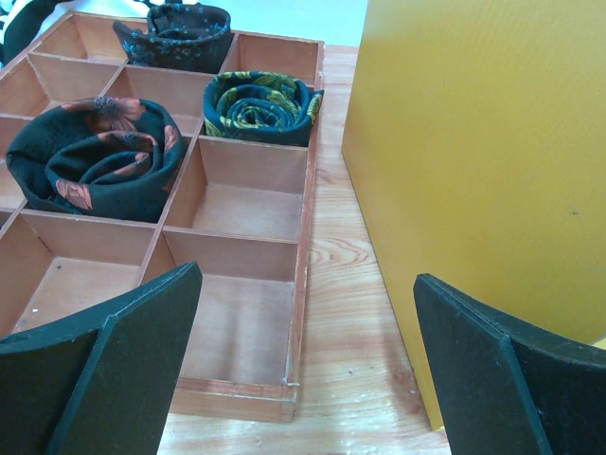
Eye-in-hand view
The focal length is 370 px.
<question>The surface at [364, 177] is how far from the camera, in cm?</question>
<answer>Close to 28 cm.</answer>
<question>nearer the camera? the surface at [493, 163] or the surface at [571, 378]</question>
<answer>The surface at [571, 378].</answer>
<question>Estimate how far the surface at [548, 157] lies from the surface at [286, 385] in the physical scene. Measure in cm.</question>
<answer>That's roughly 14 cm.</answer>
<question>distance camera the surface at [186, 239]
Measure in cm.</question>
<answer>It's about 23 cm away.</answer>
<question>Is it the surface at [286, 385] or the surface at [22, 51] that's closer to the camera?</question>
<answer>The surface at [286, 385] is the nearer one.</answer>
